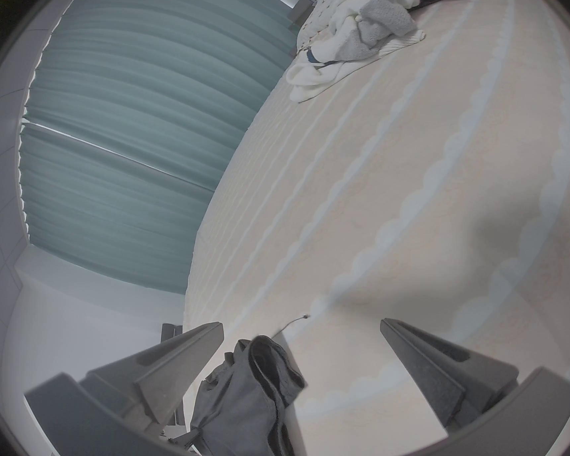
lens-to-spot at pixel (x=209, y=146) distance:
4.3 ft.
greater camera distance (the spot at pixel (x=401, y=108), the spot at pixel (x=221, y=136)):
The spot at pixel (x=221, y=136).
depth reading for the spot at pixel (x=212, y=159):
4.5 ft.
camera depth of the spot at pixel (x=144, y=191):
4.3 ft.
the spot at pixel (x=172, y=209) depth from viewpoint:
4.9 ft.
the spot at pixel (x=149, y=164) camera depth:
4.0 ft.
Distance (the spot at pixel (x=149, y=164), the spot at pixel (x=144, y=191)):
0.9 ft.
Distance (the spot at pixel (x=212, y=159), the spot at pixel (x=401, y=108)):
5.0 ft.
